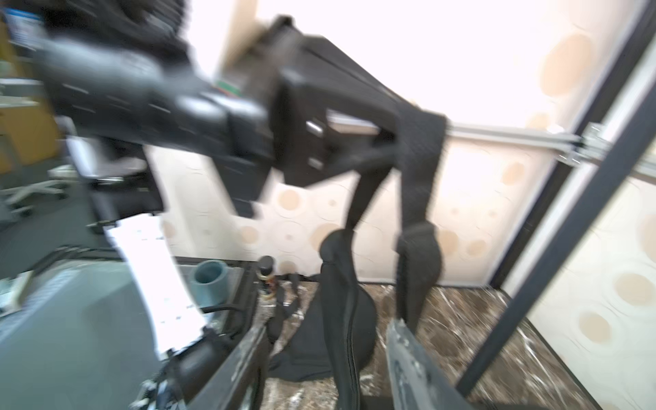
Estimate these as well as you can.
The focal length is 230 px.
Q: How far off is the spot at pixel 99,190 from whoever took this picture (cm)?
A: 31.2 cm, roughly.
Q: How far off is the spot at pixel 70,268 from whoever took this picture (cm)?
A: 59.0 cm, roughly.
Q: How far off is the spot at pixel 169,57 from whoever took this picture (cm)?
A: 10.8 cm, roughly.
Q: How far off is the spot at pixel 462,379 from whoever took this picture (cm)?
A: 35.6 cm, roughly.
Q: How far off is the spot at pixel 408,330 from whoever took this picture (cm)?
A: 8.6 cm, roughly.
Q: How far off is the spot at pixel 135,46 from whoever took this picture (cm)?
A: 10.7 cm, roughly.
